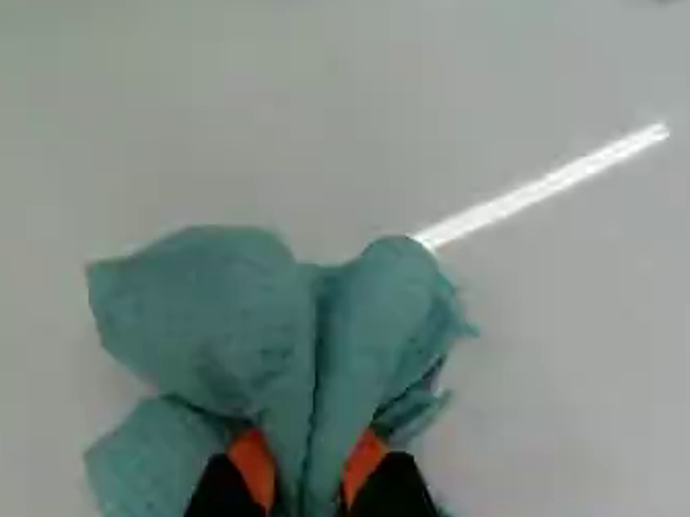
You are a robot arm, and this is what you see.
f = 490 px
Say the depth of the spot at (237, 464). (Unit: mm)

It's roughly 125 mm from the lens.

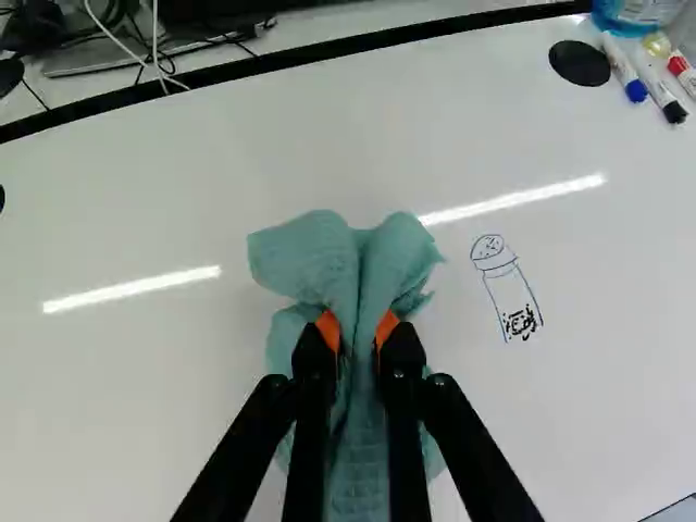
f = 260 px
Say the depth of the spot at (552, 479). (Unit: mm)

It's roughly 230 mm from the lens.

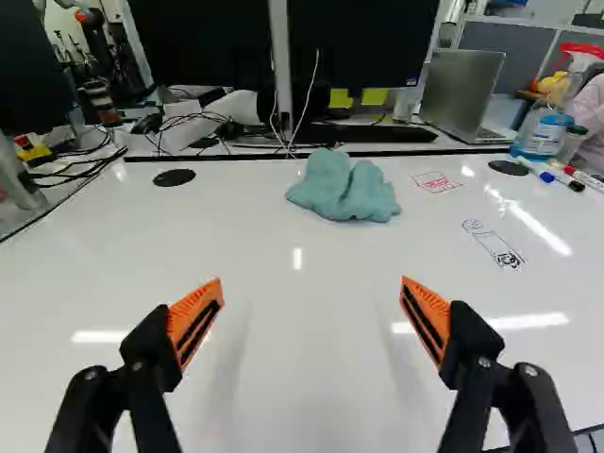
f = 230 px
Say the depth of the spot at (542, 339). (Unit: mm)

It's roughly 238 mm from the lens.

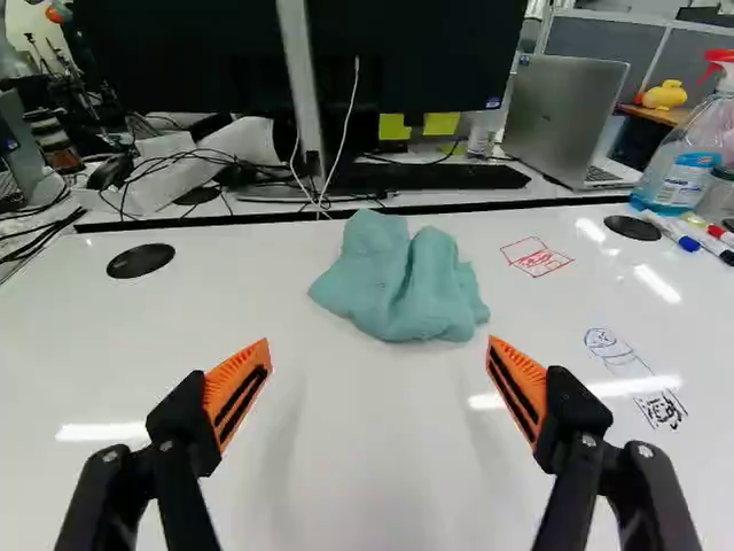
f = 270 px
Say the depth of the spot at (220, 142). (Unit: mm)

It's roughly 559 mm from the lens.

